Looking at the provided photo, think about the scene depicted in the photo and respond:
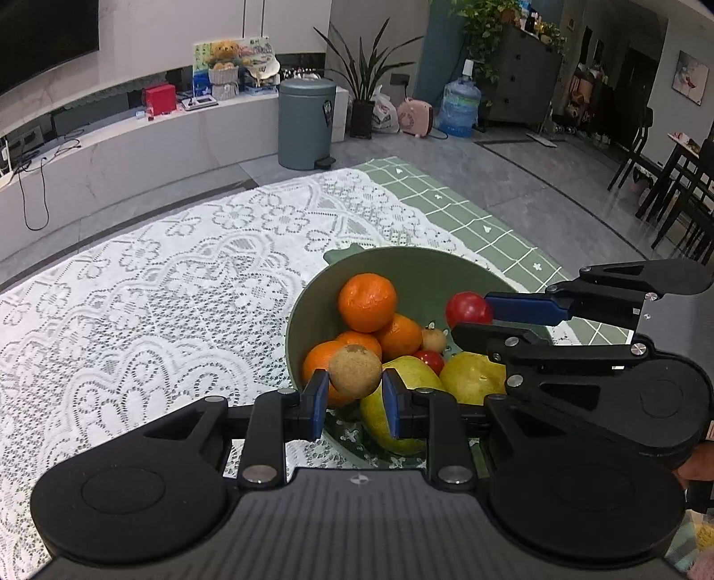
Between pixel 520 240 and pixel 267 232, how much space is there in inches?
14.46

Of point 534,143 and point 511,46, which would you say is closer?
point 511,46

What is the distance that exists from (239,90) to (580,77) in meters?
4.52

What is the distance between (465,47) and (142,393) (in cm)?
278.2

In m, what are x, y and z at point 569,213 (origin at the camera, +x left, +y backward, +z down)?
(-1.177, -1.553, -0.480)

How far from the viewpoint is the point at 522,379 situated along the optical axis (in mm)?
124

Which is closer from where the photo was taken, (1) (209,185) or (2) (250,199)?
(2) (250,199)

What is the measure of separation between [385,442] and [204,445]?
163 mm

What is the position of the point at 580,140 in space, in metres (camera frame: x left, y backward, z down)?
(-2.893, -3.286, -2.074)

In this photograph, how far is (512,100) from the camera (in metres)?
2.24

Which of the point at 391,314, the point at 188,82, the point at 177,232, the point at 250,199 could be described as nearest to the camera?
the point at 391,314

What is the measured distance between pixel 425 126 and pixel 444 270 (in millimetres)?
1945

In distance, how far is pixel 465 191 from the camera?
4.855ft

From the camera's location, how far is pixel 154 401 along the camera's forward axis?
0.24 metres

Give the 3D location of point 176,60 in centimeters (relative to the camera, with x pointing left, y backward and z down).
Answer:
(85.1, -107.4, -110.6)

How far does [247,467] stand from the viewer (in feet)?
0.21

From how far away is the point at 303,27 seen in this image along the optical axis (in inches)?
51.61

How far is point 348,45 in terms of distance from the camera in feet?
4.92

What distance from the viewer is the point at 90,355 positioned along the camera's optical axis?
0.25 metres

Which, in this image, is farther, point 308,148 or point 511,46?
point 511,46

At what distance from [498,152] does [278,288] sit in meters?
2.22

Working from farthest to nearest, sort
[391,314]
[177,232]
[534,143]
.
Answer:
[534,143], [177,232], [391,314]

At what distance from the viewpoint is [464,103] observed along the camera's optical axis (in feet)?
6.26
